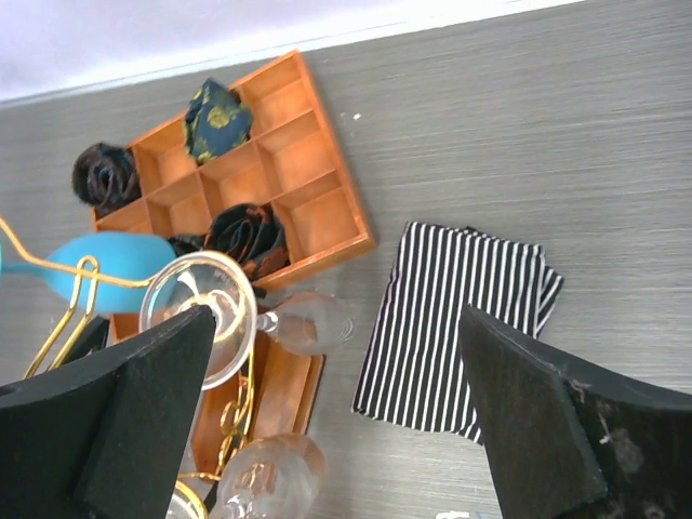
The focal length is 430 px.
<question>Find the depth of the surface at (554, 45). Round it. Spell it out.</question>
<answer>eighteen inches</answer>
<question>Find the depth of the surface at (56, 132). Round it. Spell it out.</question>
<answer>twenty-seven inches</answer>
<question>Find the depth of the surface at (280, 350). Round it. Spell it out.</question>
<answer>nineteen inches</answer>
